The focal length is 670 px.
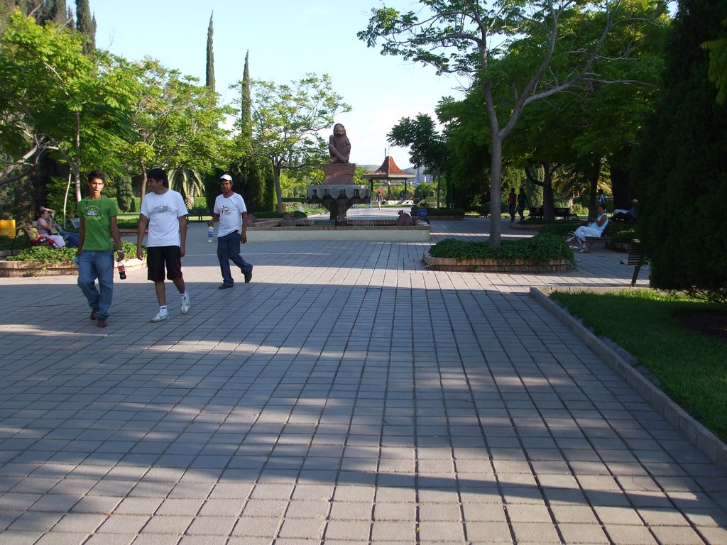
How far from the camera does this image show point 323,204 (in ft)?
79.6

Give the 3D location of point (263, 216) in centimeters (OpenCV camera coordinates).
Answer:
(-491, -278, 3309)

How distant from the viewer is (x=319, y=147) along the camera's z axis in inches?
1442

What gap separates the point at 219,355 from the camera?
6.64 meters

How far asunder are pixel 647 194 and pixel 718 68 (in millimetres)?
3515

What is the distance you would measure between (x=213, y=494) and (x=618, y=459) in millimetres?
2362

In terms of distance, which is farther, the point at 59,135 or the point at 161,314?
the point at 59,135

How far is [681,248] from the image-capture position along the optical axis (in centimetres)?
668

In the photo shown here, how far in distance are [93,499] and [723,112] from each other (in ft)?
19.9

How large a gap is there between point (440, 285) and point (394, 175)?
48.6m

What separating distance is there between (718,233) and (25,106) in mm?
14661

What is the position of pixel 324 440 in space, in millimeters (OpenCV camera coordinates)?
(-250, 1086, 4352)

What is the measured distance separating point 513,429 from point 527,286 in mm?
6906

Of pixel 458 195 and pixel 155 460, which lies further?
pixel 458 195

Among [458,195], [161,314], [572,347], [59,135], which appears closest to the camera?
[572,347]

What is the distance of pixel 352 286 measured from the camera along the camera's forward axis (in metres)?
11.2

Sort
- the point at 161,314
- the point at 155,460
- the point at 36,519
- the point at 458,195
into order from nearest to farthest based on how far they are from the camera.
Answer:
the point at 36,519 → the point at 155,460 → the point at 161,314 → the point at 458,195

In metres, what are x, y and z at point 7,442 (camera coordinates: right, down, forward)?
(-2.30, 1.10, 4.34)

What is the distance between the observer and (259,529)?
3.22 m

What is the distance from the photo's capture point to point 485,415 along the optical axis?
484cm

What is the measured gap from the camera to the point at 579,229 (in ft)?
56.7

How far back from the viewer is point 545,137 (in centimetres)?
2108

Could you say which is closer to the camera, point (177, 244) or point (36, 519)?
point (36, 519)
